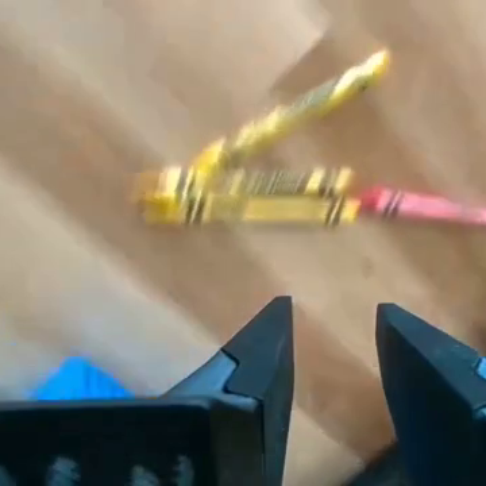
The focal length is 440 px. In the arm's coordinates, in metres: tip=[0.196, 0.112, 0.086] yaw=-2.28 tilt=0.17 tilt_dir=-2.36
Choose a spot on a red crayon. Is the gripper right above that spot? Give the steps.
Red crayon: pixel (392, 203)
Going straight down, the gripper lands at: (290, 206)
Offset right in the picture ≈ 0.049 m
Offset up in the picture ≈ -0.002 m
Picture right, in the arm's axes = (cos(yaw), sin(yaw)) = (cos(-2.28), sin(-2.28)) = (-0.651, -0.759)
Picture up, in the arm's axes = (-sin(yaw), cos(yaw)) = (0.759, -0.651)
Move = offset right × picture right + offset up × picture up = 0.049 × (-0.651, -0.759) + (-0.002) × (0.759, -0.651) = (-0.033, -0.036) m
Goal = tip + move = (0.196, 0.112) + (-0.033, -0.036) = (0.163, 0.076) m
Length of the move = √((-0.033)² + (-0.036)²) = 0.049 m
Lined up (within 0.02 m)? 0.049 ≥ 0.02, so no
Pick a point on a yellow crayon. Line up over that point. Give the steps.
Yellow crayon: pixel (226, 153)
Going straight down, the gripper lands at: (290, 206)
Offset right in the picture ≈ -0.028 m
Offset up in the picture ≈ 0.025 m
Picture right, in the arm's axes = (cos(yaw), sin(yaw)) = (cos(-2.28), sin(-2.28)) = (-0.651, -0.759)
Picture up, in the arm's axes = (-sin(yaw), cos(yaw)) = (0.759, -0.651)
Move = offset right × picture right + offset up × picture up = -0.028 × (-0.651, -0.759) + 0.025 × (0.759, -0.651) = (0.037, 0.005) m
Goal = tip + move = (0.196, 0.112) + (0.037, 0.005) = (0.233, 0.117) m
Length of the move = √(0.037² + 0.005²) = 0.037 m
Lined up to begin with (within 0.02 m)? 0.037 ≥ 0.02, so no
